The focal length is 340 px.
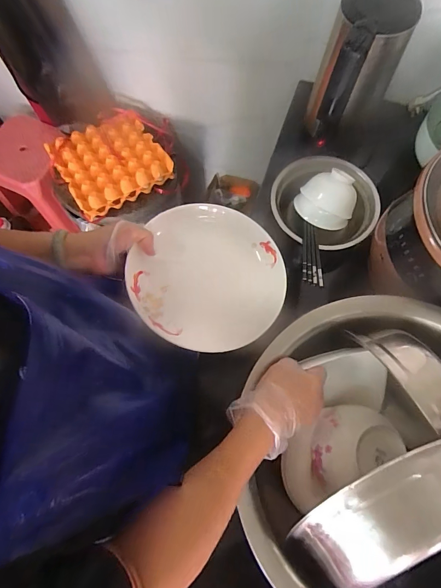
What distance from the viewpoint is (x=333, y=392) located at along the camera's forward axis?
0.572 metres

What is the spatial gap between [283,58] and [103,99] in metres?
0.585

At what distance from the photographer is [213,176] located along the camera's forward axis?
1364 millimetres

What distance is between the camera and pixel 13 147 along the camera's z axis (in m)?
1.287

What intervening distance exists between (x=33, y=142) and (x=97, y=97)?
36.6 cm

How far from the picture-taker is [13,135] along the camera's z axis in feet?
4.266

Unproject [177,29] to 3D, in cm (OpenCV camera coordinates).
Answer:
(-11.1, -68.3, 87.8)

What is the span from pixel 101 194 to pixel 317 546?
0.970m

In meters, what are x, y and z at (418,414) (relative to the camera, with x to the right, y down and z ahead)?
(0.302, 0.183, 0.519)

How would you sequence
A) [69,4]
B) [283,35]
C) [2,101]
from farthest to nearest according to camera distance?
[2,101], [69,4], [283,35]

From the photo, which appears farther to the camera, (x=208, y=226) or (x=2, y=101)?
(x=2, y=101)

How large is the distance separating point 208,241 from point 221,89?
2.242ft

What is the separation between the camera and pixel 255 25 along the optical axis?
0.801 meters

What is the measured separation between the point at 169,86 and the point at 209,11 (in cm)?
27.2

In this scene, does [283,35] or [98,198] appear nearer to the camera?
[283,35]

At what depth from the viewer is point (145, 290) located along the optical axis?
0.489 m

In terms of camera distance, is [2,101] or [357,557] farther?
[2,101]

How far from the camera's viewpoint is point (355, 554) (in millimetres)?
366

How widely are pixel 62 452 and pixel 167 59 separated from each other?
1.069m

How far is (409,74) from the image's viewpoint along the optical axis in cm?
78.7

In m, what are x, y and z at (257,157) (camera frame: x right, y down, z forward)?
(0.131, -0.476, 1.191)

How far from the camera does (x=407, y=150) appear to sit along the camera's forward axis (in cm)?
80.3

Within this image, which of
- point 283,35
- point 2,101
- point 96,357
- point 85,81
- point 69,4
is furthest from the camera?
point 2,101
